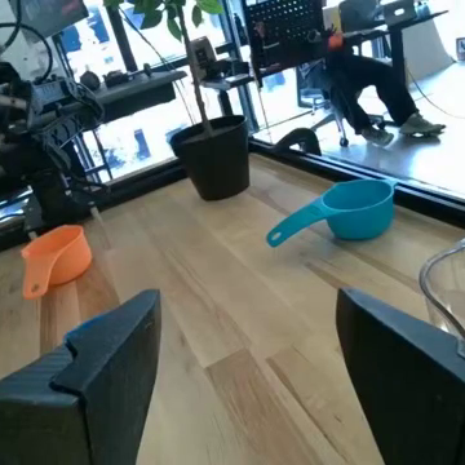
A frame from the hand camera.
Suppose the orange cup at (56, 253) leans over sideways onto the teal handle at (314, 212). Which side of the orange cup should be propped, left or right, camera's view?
right
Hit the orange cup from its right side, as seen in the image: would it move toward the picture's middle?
no
